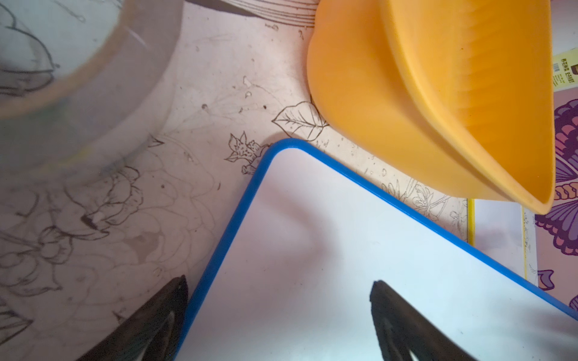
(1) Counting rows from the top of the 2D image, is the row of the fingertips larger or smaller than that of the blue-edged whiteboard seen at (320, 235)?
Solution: Larger
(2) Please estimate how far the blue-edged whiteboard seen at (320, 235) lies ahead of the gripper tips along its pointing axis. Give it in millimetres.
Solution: 41 mm
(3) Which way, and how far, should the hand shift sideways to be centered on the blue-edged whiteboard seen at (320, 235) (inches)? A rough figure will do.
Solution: Right by 1 in
